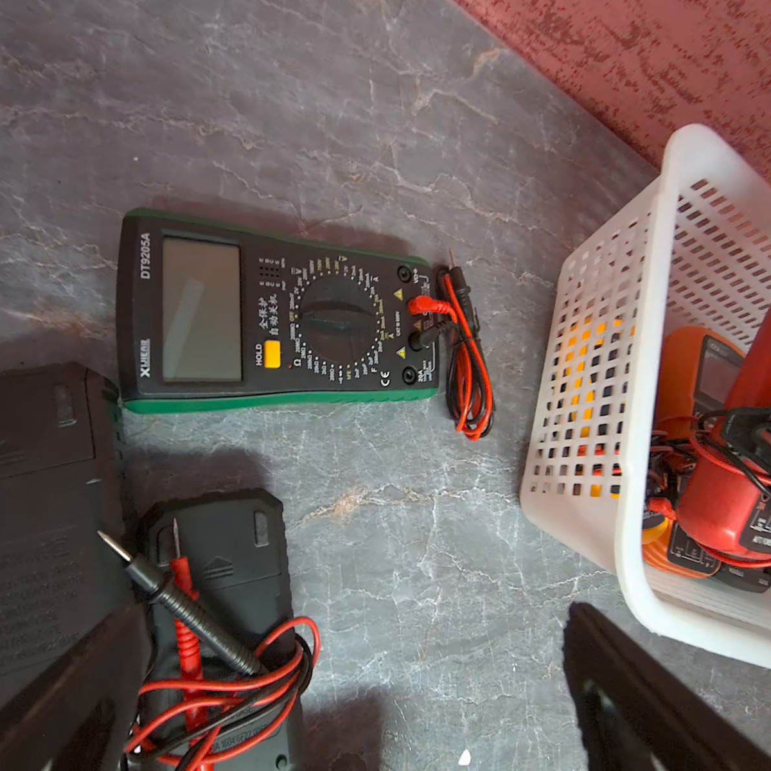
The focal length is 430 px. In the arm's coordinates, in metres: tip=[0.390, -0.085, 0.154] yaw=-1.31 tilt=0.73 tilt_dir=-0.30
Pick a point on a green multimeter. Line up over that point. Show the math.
Green multimeter: pixel (255, 317)
Going straight down, the gripper lands at: (246, 535)
Error right in the image ≈ 0.002 m
Error up in the image ≈ 0.095 m
Image right, in the arm's axes = (cos(yaw), sin(yaw)) = (cos(-1.31), sin(-1.31)) = (0.258, -0.966)
Image up, in the arm's axes = (-sin(yaw), cos(yaw)) = (0.966, 0.258)
Move = error right × image right + error up × image up = 0.002 × (0.258, -0.966) + 0.095 × (0.966, 0.258) = (0.092, 0.023) m
Goal = tip + move = (0.390, -0.085) + (0.092, 0.023) = (0.482, -0.062) m
Length of the move = √(0.092² + 0.023²) = 0.095 m
Lined up already (within 0.02 m)? 0.095 ≥ 0.02, so no
